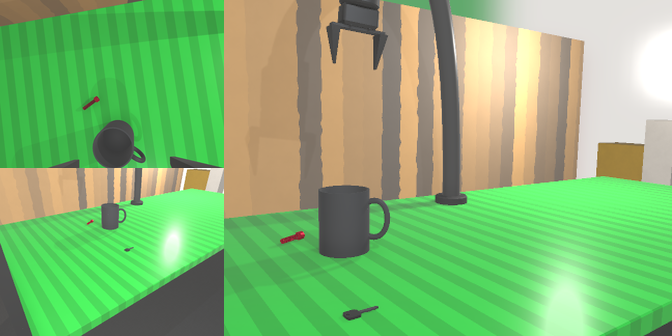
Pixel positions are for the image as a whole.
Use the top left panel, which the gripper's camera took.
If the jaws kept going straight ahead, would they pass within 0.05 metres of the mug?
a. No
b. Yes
a
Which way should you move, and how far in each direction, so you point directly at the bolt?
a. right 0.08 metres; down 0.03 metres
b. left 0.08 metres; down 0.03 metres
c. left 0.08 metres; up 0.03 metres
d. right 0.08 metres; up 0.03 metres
c
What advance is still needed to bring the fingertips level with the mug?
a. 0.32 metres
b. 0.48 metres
a
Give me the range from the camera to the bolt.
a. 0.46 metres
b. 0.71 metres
a
